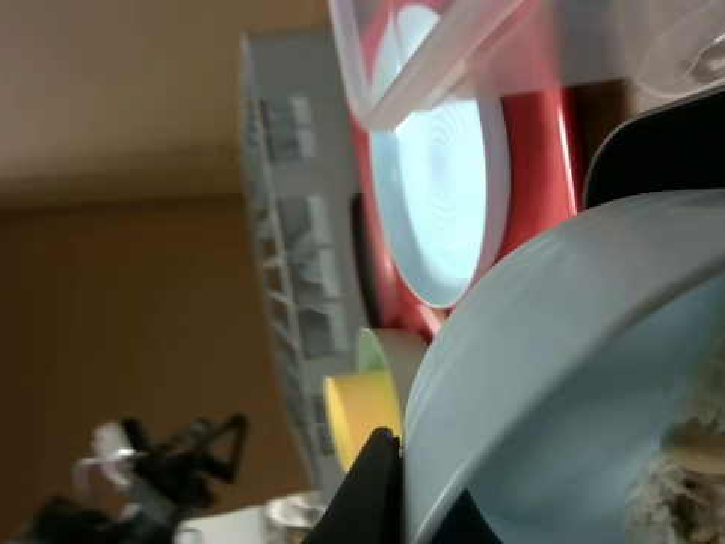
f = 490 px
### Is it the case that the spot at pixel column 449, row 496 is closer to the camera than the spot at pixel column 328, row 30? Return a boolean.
True

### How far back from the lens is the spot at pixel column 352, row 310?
Approx. 47.5 cm

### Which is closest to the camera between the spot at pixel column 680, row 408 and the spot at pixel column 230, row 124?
The spot at pixel column 680, row 408

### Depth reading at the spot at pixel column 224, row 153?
Approx. 96.7 cm

